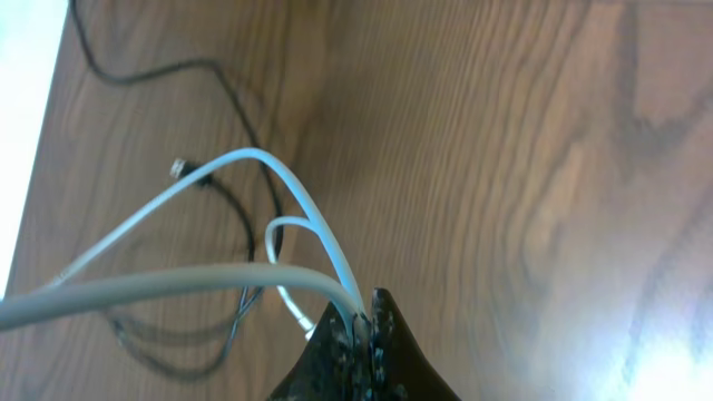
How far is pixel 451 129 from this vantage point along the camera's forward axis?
26.1cm

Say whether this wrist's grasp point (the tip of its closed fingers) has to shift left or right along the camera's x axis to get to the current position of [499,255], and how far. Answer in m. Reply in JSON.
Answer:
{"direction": "right", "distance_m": 0.099}

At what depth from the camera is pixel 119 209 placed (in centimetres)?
37.0

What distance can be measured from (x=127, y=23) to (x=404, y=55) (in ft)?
1.035

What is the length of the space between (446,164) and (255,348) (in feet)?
0.710

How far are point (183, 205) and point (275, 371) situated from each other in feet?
0.568

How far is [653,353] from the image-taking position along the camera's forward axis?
211 mm

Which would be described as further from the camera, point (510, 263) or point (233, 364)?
point (233, 364)

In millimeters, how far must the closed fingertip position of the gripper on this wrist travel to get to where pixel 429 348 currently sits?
184

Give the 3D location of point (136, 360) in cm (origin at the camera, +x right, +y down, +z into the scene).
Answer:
(-21.1, 15.7, 34.8)

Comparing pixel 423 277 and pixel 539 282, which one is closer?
pixel 539 282

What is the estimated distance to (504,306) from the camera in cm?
24.1

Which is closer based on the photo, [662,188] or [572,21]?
[662,188]

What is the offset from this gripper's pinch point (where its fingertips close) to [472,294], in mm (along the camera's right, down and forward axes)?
(83, 31, 154)

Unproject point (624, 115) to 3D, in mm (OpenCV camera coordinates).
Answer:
(171, -53, 226)

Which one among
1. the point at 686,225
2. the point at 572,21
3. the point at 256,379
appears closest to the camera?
the point at 686,225

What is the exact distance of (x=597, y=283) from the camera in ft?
0.735

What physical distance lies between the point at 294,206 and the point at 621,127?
0.236m

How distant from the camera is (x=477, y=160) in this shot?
254mm

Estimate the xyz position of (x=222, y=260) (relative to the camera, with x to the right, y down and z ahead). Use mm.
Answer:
(-117, 55, 322)

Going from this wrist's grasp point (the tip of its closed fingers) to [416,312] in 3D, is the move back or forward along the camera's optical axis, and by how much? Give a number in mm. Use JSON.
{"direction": "forward", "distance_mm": 166}

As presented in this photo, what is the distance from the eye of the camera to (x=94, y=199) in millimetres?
386

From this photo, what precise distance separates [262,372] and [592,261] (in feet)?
0.853

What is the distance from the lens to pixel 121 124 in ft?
1.245

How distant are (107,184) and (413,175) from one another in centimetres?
32.5

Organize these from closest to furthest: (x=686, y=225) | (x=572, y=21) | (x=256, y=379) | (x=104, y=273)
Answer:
(x=686, y=225) → (x=572, y=21) → (x=256, y=379) → (x=104, y=273)

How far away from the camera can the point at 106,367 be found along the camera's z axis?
1.184ft
